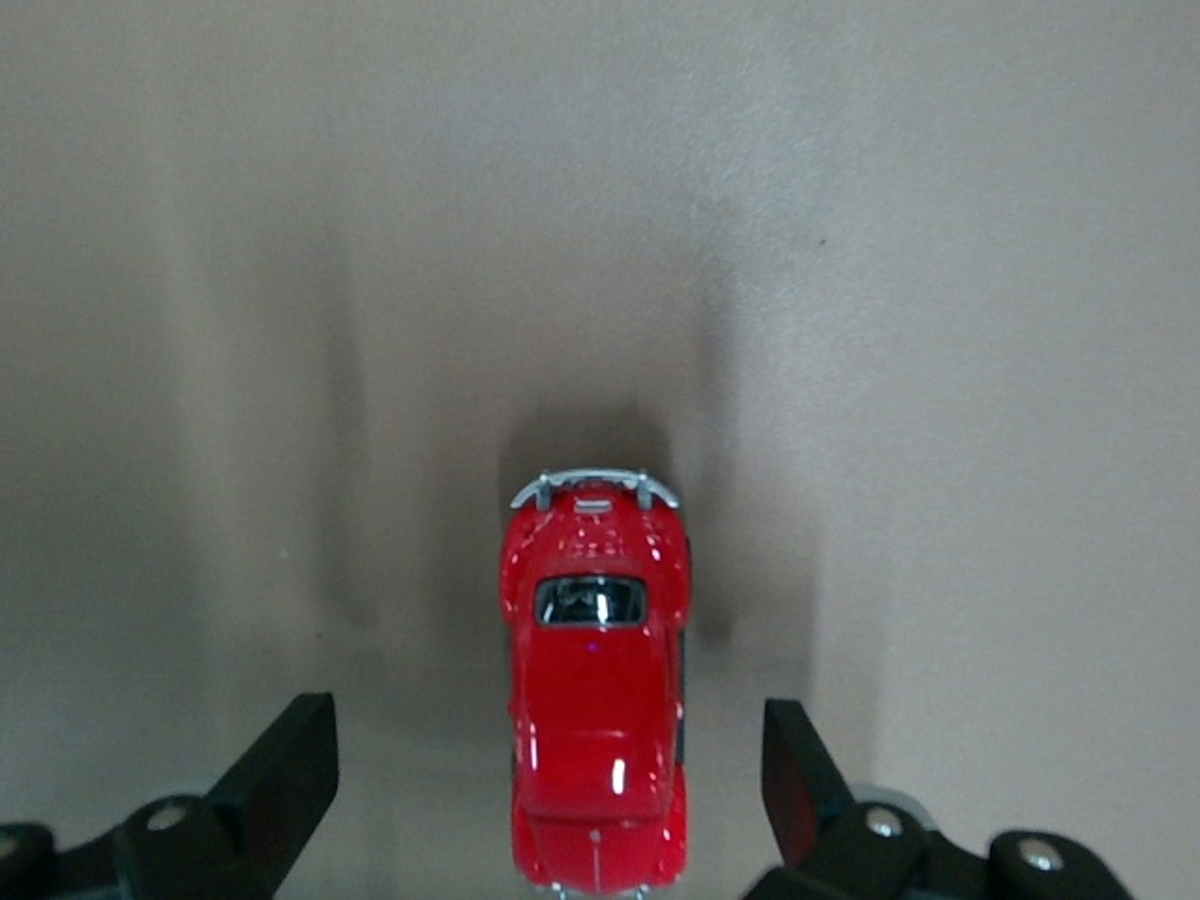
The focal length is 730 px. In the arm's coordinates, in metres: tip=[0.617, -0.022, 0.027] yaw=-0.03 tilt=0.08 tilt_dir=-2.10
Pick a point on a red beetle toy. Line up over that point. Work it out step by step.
Red beetle toy: at (595, 720)
Where the gripper would land: (557, 717)
Offset right in the image: about 0.009 m
Offset up in the image: about 0.006 m
Image right, in the arm's axes = (cos(yaw), sin(yaw)) = (cos(-0.03), sin(-0.03)) = (1.000, -0.030)
Image up, in the arm's axes = (-sin(yaw), cos(yaw)) = (0.030, 1.000)
Move = offset right * image right + offset up * image up = 0.009 * (1.000, -0.030) + 0.006 * (0.030, 1.000) = (0.009, 0.006) m
New position = tip + move = (0.617, -0.022) + (0.009, 0.006) = (0.626, -0.016) m
Distance to move = sqrt(0.009^2 + 0.006^2) = 0.011 m
Lined up before moving (within 0.02 m)? 0.011 < 0.02, so yes
